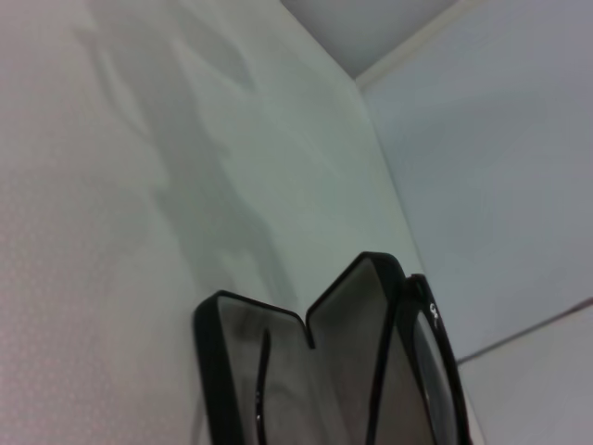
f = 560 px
In this picture, how far from the camera is the spot at pixel (242,303) (centimeters)? Digits only.
24.5
Which has the lower depth value, the spot at pixel (290,207) or the open case at (233,372)?
open case at (233,372)
Is the spot at pixel (554,339) nearer than 20 centimetres to the camera or not?
No.
From the camera, how far is the spot at pixel (253,151) (centimeters)? Digits only.
35.1
Camera-to-spot at pixel (266,218) range (centimeters)? Digits only.
32.6
Verify: the spot at pixel (394,111) has smaller depth from the camera than the spot at pixel (101,328).
No.
How far do you reckon the spot at pixel (242,303) is from the open case at (233,372) (centimeters)? Digits only.
3.5
